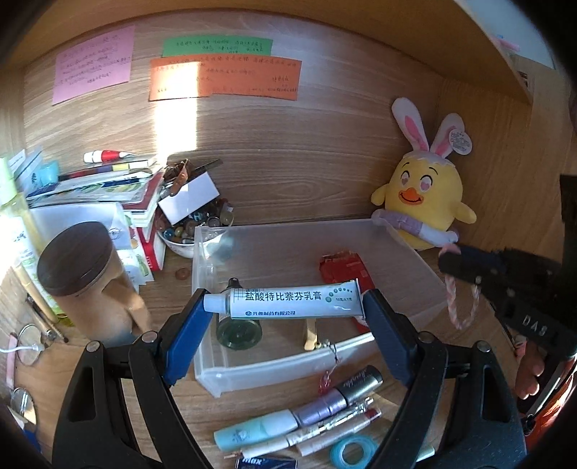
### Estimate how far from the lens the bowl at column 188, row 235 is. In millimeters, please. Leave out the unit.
252

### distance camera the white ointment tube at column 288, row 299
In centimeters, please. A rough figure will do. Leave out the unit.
10

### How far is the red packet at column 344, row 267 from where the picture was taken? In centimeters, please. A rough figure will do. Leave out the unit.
28

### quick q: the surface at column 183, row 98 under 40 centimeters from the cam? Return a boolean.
True

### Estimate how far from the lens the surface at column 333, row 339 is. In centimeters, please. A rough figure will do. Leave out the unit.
22

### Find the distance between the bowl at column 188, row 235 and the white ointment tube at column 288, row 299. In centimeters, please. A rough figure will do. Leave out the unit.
20

